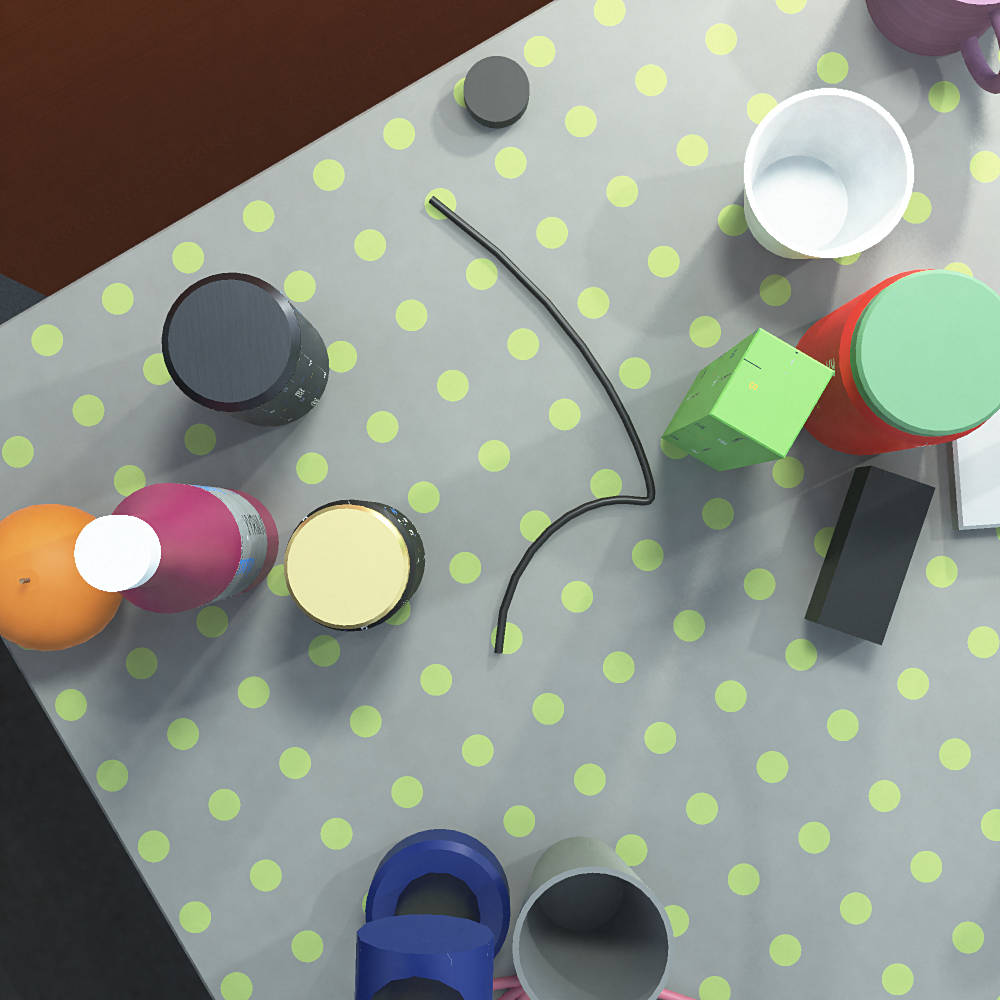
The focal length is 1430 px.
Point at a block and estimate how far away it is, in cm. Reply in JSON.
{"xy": [869, 553], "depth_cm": 76.2}
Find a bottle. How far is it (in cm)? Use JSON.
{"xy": [179, 547], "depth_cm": 61.2}
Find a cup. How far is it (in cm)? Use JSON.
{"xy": [826, 175], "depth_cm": 79.3}
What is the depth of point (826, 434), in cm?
76.0
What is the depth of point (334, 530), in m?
0.680
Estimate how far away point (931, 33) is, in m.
0.765
